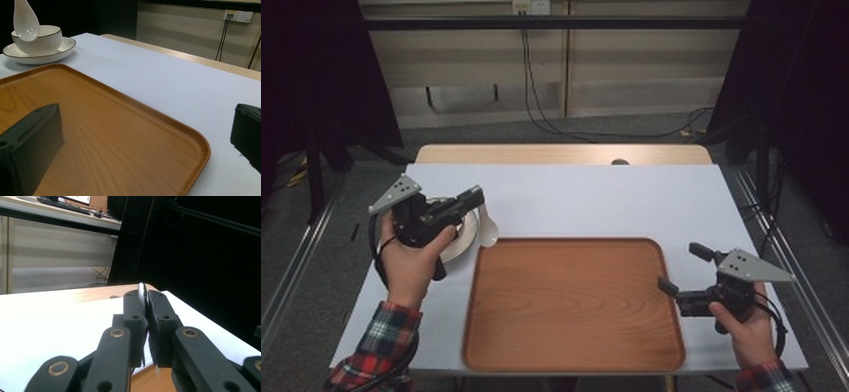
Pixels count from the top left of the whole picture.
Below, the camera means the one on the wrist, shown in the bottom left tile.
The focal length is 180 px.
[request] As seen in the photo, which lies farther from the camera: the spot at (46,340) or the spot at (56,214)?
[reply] The spot at (56,214).
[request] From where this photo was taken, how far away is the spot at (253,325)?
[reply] 106cm.
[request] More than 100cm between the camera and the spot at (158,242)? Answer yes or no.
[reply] Yes.
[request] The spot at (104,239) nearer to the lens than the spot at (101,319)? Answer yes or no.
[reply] No.
